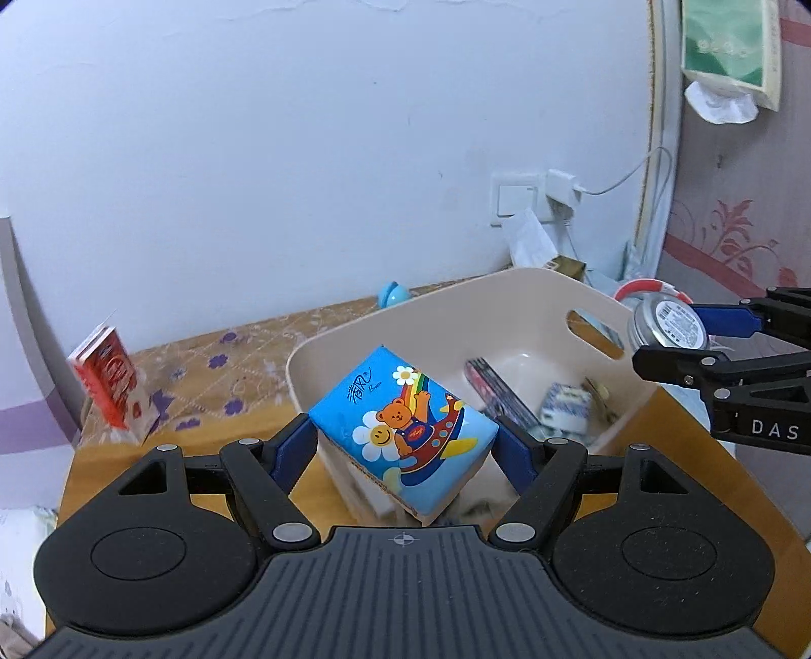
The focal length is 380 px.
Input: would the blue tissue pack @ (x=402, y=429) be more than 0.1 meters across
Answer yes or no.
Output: no
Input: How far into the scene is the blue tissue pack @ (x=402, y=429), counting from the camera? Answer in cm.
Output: 13.2
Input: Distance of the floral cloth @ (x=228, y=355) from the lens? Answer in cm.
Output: 47.7
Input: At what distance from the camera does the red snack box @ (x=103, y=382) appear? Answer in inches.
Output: 11.5
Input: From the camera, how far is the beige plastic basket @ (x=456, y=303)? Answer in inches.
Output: 14.4
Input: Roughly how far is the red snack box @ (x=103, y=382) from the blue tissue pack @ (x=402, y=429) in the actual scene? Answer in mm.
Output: 342
